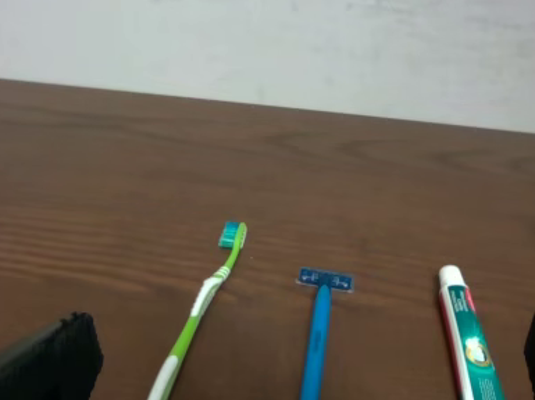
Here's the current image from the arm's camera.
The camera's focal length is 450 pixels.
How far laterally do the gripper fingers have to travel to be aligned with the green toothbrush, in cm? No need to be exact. 6 to the left
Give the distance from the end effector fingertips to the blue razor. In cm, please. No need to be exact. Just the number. 24
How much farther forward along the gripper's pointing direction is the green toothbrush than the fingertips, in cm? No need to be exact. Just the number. 23
